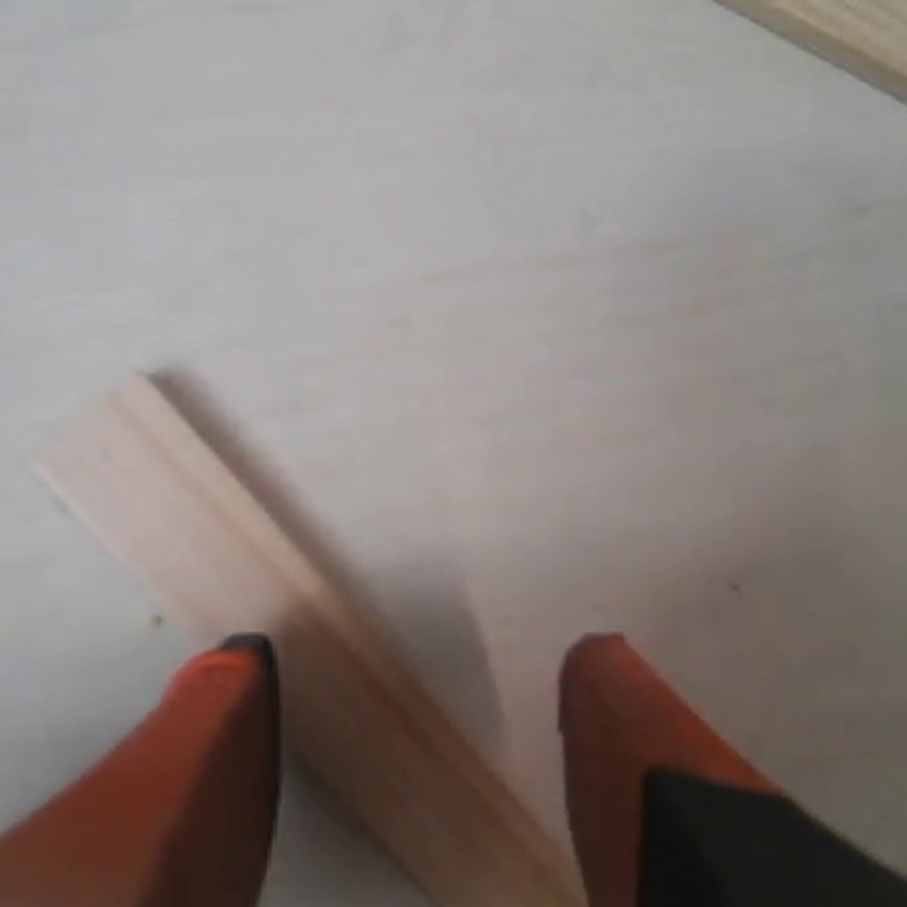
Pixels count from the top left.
The forward distance from the fingertips along the gripper's pointing direction to the wooden stick at (x=130, y=470) is 0.020m.
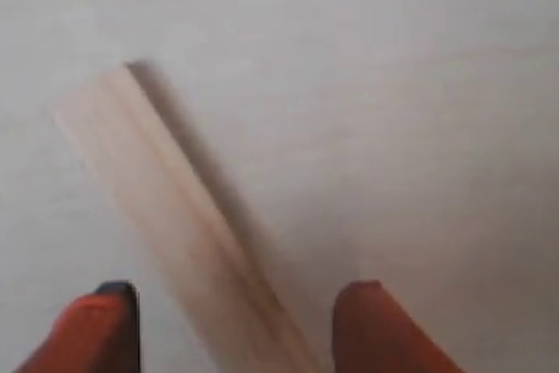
The forward distance from the fingertips along the gripper's pointing direction to the wooden stick at (x=118, y=132) is 0.048m.
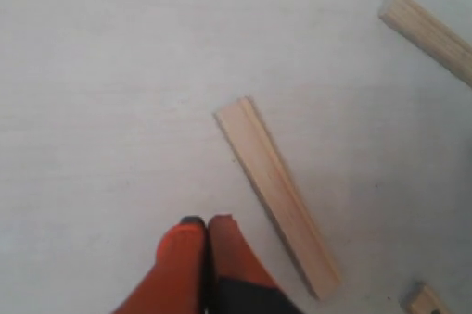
The forward distance from the fingertips along the gripper's pointing direction to the wooden stick at (x=238, y=119) is 0.111m.
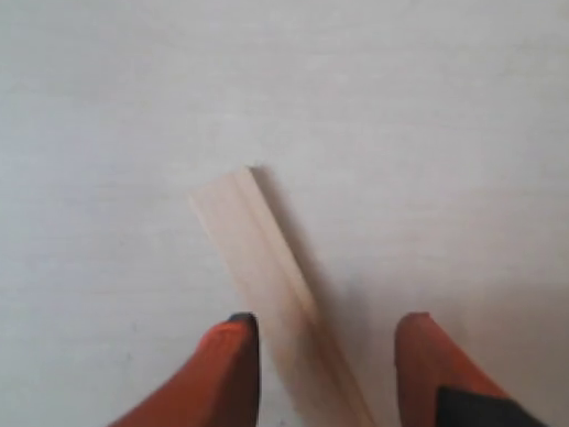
The forward distance from the fingertips along the gripper's pointing direction to the wooden stick at (x=231, y=207) is 0.035m.
